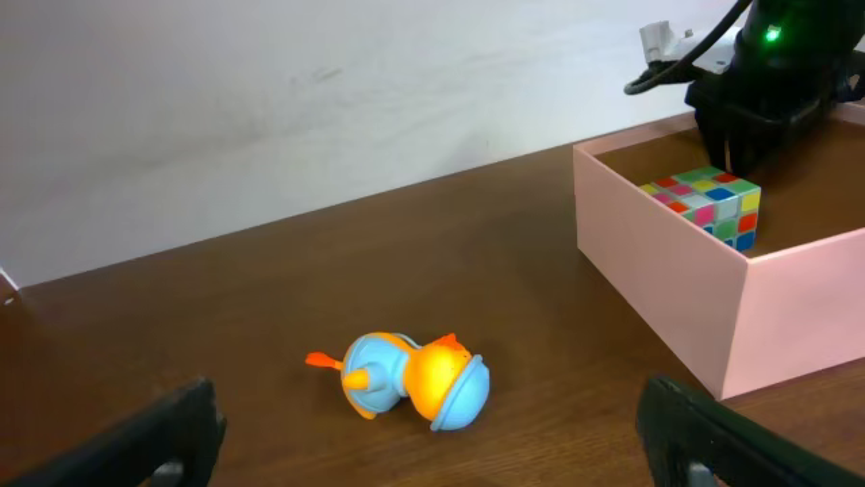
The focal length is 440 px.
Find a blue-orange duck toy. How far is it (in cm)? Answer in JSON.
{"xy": [392, 369], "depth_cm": 27.7}
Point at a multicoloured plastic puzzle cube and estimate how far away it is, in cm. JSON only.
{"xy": [704, 194], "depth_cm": 34.2}
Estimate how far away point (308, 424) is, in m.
0.310
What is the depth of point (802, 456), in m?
0.060
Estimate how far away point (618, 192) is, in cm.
30.9
